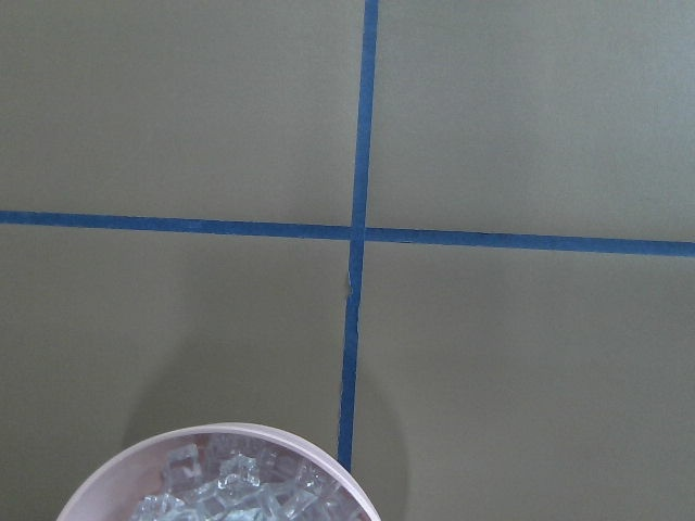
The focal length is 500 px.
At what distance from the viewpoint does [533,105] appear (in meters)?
0.36

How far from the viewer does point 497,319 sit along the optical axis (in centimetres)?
35.3

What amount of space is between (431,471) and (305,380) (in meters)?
0.11

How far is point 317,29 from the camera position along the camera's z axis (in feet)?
1.23

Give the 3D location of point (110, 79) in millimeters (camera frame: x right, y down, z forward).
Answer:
(-183, -137, 384)

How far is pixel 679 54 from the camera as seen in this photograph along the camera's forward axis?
0.36 m

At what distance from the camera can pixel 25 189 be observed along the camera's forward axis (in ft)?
1.25

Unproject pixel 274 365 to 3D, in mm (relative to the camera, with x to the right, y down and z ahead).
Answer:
(-54, 77, 361)

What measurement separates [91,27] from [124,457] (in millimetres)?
320

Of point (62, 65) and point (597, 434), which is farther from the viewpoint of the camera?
point (62, 65)

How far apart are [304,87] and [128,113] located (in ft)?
0.44

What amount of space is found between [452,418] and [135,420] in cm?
22.8

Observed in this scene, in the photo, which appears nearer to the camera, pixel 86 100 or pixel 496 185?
pixel 496 185

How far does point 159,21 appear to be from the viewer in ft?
1.26

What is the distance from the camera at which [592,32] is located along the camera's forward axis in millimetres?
362

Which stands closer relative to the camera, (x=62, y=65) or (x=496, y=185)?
(x=496, y=185)

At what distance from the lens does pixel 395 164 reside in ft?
1.20
